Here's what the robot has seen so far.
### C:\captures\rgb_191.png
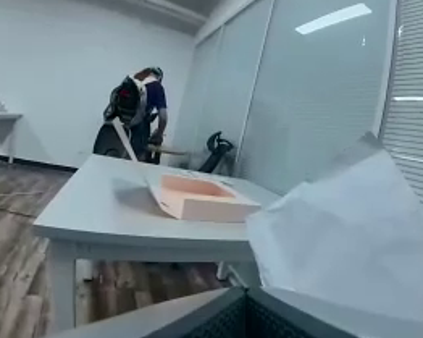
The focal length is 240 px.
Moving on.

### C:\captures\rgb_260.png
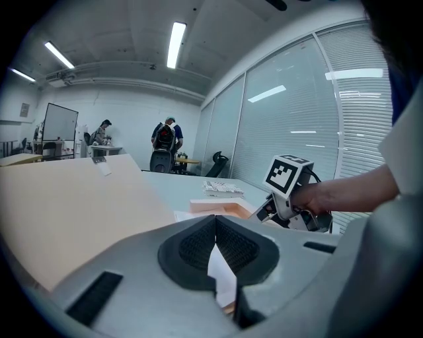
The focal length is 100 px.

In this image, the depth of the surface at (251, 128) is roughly 1.1 m.
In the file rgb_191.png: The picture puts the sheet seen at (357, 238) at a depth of 0.2 m.
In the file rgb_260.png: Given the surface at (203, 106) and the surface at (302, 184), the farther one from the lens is the surface at (203, 106).
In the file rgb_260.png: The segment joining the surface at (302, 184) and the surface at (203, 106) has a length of 3.5 m.
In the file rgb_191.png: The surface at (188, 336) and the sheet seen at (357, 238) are 0.2 m apart.
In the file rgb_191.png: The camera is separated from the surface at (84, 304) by 1.1 m.
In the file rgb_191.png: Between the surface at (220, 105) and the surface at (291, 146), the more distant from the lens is the surface at (220, 105).
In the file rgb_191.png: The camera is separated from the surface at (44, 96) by 3.3 m.
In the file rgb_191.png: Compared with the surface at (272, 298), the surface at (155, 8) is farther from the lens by 3.2 m.
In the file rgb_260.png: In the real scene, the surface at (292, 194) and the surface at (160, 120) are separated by 3.7 m, point to point.
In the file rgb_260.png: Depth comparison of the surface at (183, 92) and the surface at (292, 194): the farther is the surface at (183, 92).
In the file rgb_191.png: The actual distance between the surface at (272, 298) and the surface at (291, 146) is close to 1.3 m.
